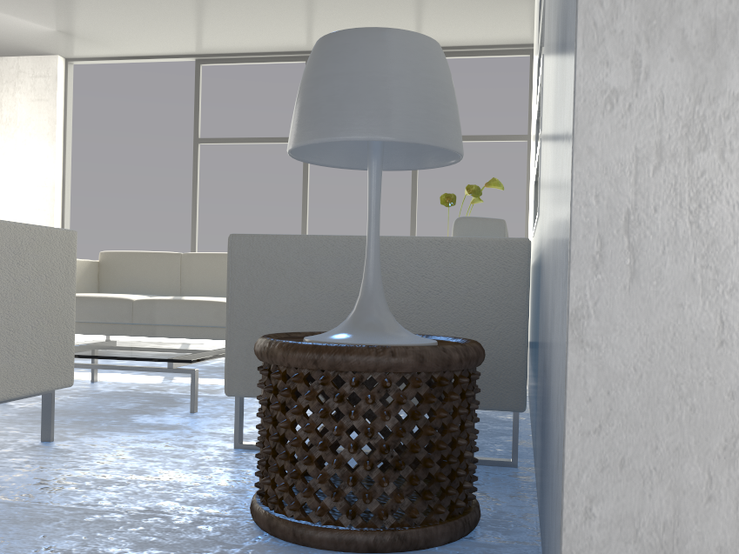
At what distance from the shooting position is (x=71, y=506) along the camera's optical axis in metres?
1.54

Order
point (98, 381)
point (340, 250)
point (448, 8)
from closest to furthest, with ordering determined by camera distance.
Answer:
point (340, 250) < point (98, 381) < point (448, 8)

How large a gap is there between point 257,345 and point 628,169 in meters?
0.83

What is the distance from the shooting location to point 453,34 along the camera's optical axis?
6.19m

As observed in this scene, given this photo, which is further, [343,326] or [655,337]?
[343,326]

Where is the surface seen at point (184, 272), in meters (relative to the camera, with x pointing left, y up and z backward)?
(1.17, 0.03, -4.89)

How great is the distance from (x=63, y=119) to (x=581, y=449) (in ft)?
23.6

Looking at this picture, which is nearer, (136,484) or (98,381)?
(136,484)

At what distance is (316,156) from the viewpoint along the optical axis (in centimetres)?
164

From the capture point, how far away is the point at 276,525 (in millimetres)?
1359

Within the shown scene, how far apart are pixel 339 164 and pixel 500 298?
559mm

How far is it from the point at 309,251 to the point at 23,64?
20.4ft

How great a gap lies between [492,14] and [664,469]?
5.39 metres

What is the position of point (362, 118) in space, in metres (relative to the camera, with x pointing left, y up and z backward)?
(0.01, 0.28, -1.37)

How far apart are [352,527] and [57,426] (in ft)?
4.66

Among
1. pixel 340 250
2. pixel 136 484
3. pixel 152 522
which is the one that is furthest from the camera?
pixel 340 250

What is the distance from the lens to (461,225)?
2.05 metres

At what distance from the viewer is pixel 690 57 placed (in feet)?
2.69

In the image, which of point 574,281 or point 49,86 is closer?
point 574,281

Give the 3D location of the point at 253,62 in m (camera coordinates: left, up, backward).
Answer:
(1.02, 1.90, -6.89)

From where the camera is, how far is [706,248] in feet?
2.67

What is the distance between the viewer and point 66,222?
7.18 m

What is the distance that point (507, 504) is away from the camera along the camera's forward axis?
163cm
